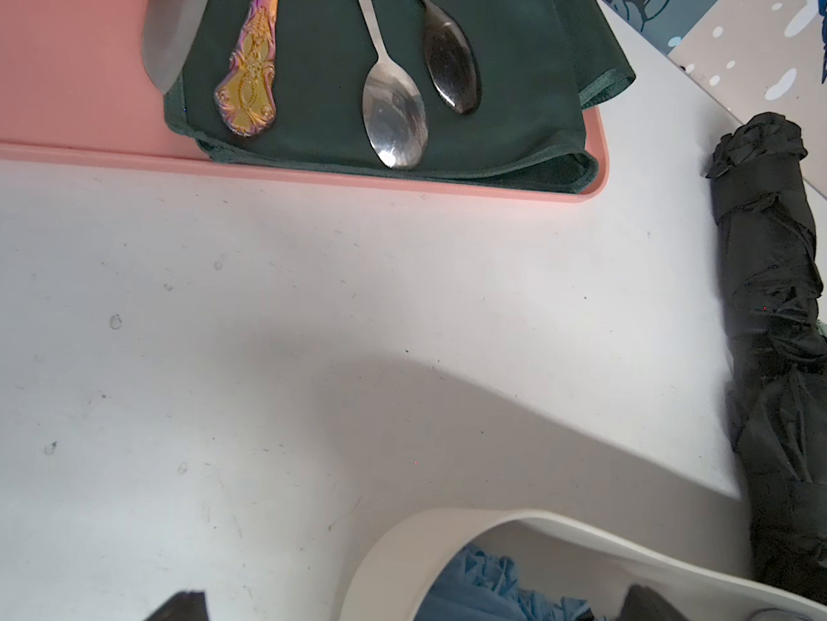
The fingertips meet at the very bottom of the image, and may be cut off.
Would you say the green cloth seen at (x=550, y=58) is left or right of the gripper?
right
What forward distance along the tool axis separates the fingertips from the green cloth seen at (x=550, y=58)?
26.5 centimeters
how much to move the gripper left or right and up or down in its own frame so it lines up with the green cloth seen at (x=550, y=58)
8.6 centimeters to the right, then 12.3 centimeters up
